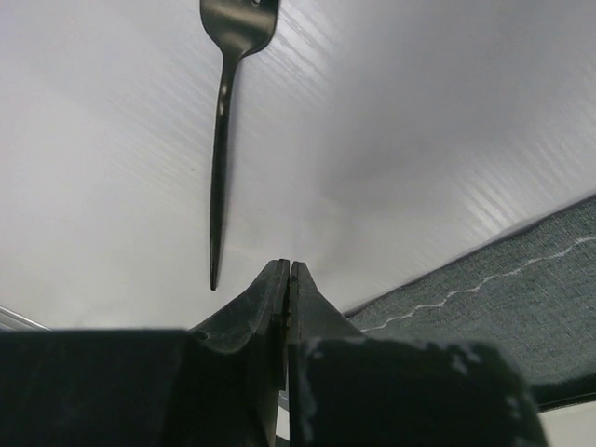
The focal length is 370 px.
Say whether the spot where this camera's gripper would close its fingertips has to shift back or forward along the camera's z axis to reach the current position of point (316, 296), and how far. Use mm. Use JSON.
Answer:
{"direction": "back", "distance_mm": 48}

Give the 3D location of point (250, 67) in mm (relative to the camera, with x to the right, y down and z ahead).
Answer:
(-19, -60, 136)

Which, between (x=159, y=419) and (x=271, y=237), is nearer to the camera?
(x=159, y=419)

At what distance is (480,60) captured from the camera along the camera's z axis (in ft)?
0.386

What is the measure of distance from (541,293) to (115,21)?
22.7 cm

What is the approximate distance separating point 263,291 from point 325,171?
0.075 metres

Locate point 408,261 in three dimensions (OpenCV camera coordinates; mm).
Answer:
(55, 18, 188)

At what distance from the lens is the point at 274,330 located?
88 millimetres

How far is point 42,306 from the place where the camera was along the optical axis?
1.108ft

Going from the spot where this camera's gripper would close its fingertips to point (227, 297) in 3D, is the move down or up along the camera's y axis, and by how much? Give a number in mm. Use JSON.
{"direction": "down", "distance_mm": 32}

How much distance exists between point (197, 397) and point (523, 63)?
133 millimetres

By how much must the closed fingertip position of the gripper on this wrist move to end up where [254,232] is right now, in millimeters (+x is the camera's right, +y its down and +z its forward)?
(-21, -13, 50)

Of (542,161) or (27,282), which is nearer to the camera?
(542,161)

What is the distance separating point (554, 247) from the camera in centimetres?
16.1

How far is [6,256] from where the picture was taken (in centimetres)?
28.3

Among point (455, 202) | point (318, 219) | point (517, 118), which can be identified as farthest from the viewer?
point (318, 219)

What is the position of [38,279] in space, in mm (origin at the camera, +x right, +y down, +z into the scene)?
(-218, 44, 298)

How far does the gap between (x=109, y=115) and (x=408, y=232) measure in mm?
150

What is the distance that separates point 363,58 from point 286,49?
0.090 feet

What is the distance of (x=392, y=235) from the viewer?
0.179m

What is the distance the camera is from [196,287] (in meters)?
0.252

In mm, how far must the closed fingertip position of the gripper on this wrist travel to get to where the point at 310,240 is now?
46

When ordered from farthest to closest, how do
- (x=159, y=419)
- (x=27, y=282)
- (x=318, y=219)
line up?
(x=27, y=282), (x=318, y=219), (x=159, y=419)

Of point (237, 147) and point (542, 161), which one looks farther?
point (237, 147)

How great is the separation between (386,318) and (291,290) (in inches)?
5.32

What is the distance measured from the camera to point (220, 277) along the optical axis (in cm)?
23.7

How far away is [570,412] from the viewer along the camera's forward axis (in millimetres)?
232
